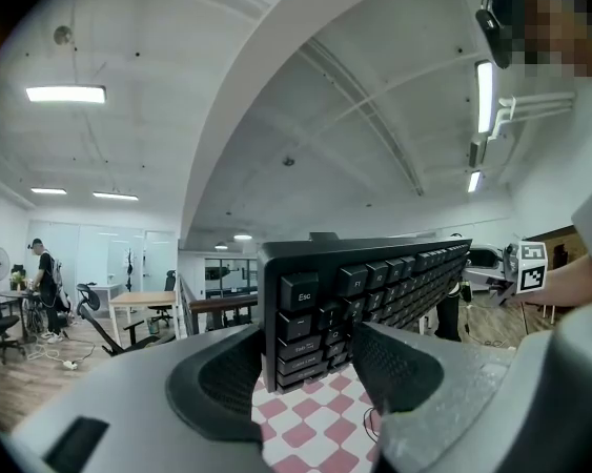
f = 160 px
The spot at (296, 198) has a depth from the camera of 4.91 m.
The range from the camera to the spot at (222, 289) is 7.02 m.
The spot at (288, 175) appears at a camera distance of 3.85 m.
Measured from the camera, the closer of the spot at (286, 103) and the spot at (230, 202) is the spot at (286, 103).
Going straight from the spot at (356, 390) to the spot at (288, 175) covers 4.04 m.
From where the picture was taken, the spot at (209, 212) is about 5.11 m away.
